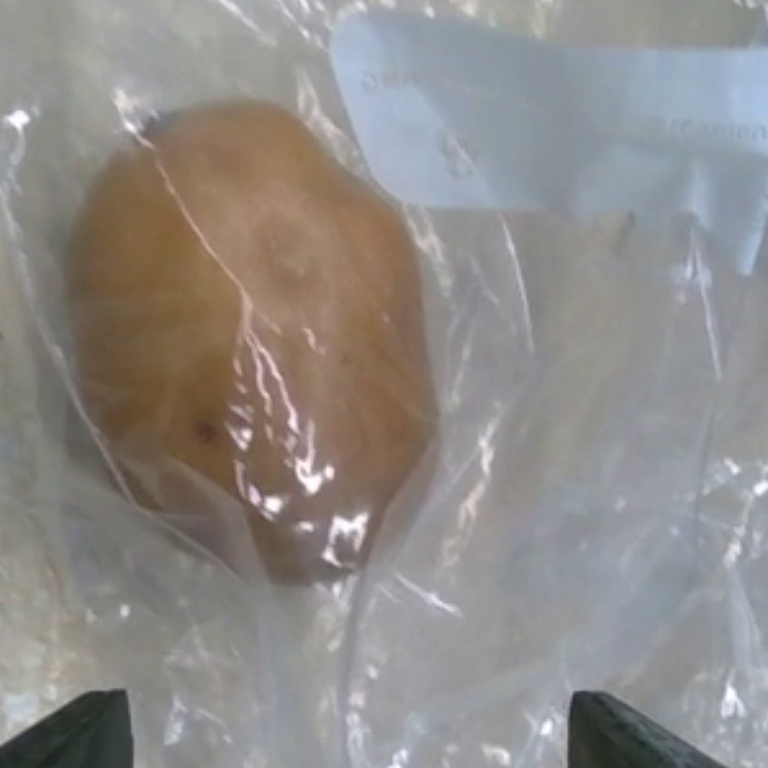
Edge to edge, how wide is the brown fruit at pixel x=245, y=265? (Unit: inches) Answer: 2.4 in
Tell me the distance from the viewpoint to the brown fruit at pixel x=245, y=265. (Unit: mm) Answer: 181 mm
